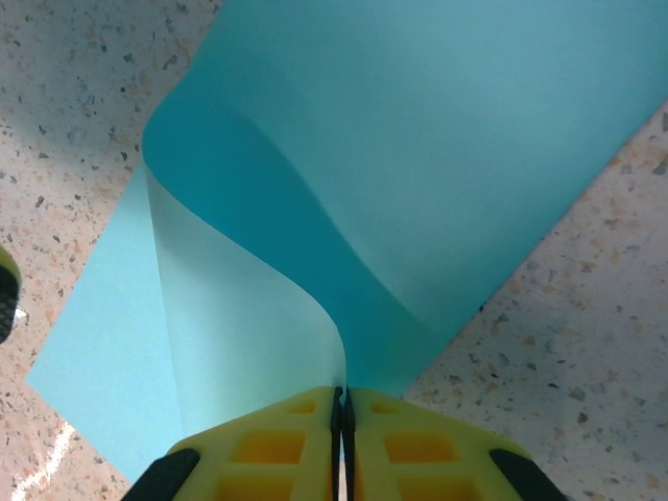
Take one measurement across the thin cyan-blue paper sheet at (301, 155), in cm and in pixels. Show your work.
True size ≈ 9.6 cm
Opposite edges: (193, 60), (475, 309)
Size in pixels = sqrt((475 - 193)^2 + (309 - 60)^2) = 376 px
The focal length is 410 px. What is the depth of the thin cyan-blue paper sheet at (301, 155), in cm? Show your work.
Depth = focal length * true size / size in pixels = 410 * 9.6 / 376 = 10.5 cm
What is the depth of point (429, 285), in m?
0.098
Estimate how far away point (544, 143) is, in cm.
8.8
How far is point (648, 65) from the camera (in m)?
0.081
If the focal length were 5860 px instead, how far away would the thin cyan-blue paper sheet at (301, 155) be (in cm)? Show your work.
Depth = focal length * true size / size in pixels = 5860 * 9.6 / 376 = 149.6 cm
